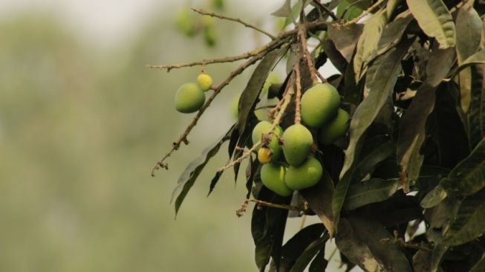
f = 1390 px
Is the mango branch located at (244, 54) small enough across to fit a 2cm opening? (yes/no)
Yes
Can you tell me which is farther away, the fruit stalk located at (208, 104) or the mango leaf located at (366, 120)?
The fruit stalk
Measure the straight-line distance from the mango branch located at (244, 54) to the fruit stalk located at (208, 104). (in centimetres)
About 10.8cm
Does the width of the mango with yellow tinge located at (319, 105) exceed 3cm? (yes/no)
Yes
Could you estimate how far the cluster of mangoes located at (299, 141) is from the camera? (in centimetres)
About 196.6cm
